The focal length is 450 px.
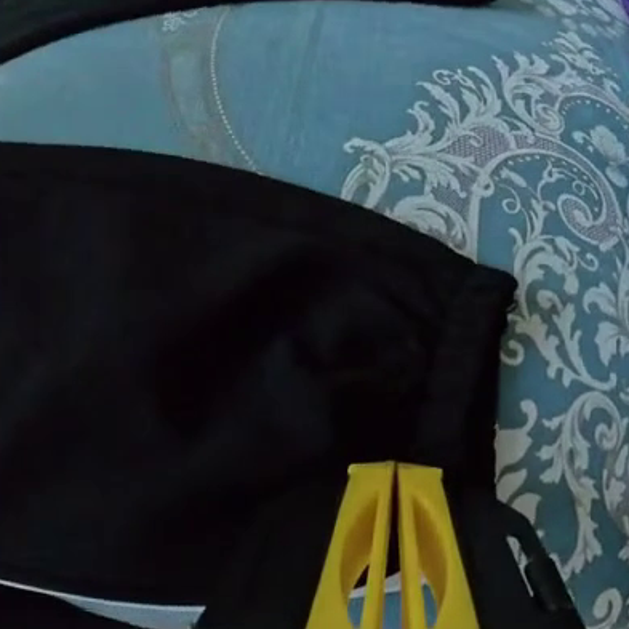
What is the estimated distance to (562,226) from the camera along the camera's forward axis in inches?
8.80

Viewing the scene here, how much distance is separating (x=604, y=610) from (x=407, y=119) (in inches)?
10.69

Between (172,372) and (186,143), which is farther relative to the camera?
(186,143)

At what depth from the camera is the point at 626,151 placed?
0.849 feet

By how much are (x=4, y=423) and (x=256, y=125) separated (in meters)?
0.183

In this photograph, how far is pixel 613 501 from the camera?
161 mm

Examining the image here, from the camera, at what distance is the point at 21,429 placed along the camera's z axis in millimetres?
150

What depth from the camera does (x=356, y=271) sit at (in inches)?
7.44

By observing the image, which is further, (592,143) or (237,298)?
(592,143)

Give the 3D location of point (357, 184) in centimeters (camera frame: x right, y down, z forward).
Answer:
(1.9, -6.4, 22.5)

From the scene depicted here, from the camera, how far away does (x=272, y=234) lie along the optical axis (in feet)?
0.629

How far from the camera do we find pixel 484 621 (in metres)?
0.060

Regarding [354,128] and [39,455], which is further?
[354,128]

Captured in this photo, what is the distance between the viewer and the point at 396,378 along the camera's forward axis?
0.556 ft

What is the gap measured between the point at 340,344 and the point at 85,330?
0.099m

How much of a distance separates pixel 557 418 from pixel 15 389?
22.7cm

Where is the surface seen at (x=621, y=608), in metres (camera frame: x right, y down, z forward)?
(0.140, 0.124, 0.138)

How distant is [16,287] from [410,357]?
16.7 cm

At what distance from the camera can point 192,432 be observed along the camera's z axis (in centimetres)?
15.6

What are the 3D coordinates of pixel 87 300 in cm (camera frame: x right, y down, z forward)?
(-9.0, -1.1, 17.4)

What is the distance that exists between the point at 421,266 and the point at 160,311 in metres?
0.107
